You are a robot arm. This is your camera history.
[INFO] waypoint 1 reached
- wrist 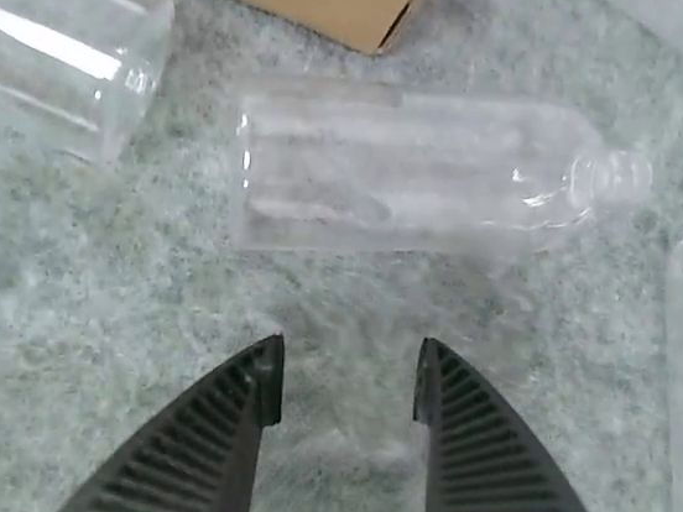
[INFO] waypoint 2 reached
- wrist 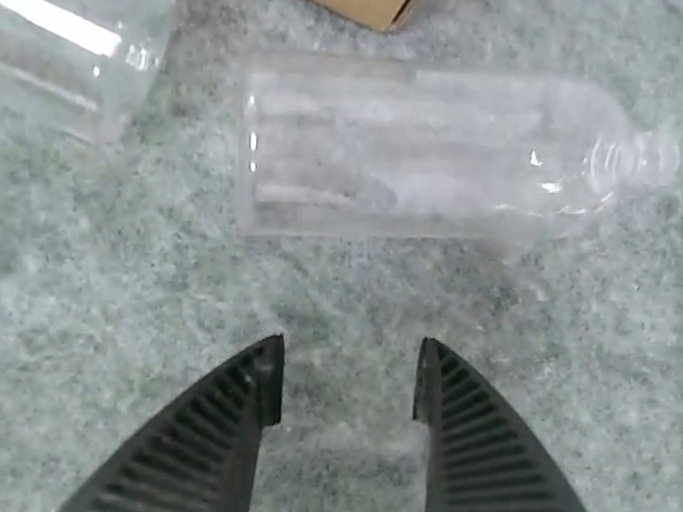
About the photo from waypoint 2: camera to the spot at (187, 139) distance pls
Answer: Looks like 14.5 cm.
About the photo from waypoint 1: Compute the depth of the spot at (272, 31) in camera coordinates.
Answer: 16.4 cm from the camera.
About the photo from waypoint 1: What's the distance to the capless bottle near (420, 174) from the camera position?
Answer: About 16.7 cm from the camera.
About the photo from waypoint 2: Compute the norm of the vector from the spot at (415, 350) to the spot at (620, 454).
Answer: Estimated: 7.0 cm.
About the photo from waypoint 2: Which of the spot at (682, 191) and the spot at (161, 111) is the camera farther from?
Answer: The farther one is the spot at (682, 191).
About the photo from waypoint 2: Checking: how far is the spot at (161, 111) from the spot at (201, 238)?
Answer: About 3.4 cm, straight-line.
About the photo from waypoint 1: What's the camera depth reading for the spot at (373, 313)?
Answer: It's about 15.6 cm away.
